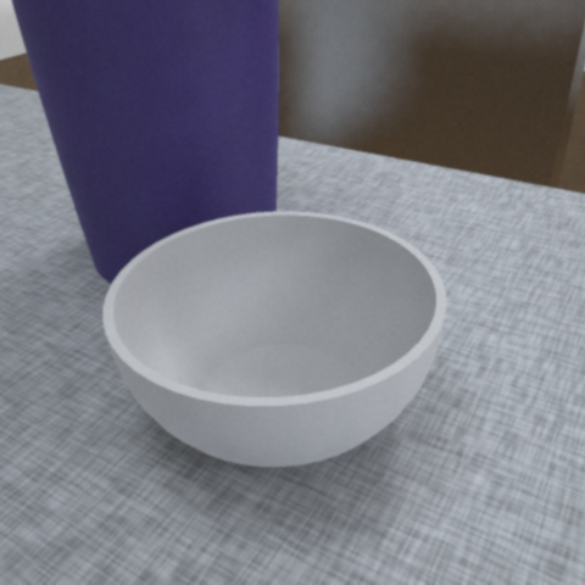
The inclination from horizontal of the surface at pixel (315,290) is 59°.
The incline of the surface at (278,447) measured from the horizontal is 75°.
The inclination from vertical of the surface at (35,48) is 3°.
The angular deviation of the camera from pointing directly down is 56°.
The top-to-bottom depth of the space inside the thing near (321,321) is 2.4 inches.
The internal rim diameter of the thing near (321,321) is 5.1 inches.
